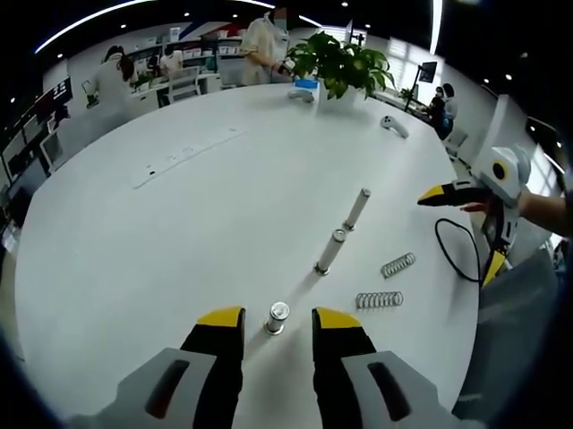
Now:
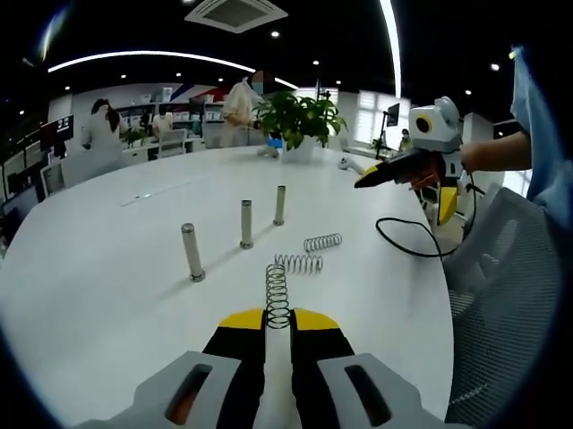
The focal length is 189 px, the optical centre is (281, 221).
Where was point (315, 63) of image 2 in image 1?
[344, 4]
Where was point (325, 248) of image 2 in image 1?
[400, 271]
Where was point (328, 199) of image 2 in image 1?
[386, 181]
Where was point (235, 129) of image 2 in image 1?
[257, 67]
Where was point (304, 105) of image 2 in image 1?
[351, 52]
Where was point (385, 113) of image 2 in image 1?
[419, 68]
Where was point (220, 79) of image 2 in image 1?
[235, 16]
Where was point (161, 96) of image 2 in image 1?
[168, 36]
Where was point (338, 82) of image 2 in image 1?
[368, 26]
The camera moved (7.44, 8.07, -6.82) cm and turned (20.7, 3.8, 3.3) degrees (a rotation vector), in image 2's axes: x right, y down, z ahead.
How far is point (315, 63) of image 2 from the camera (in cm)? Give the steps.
In image 1: (344, 4)
Lens distortion: too large to triangulate
Depth by eye ≈ 329.4 cm
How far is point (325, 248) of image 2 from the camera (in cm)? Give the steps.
In image 1: (400, 271)
Lens distortion: too large to triangulate
Depth by eye ≈ 23.7 cm
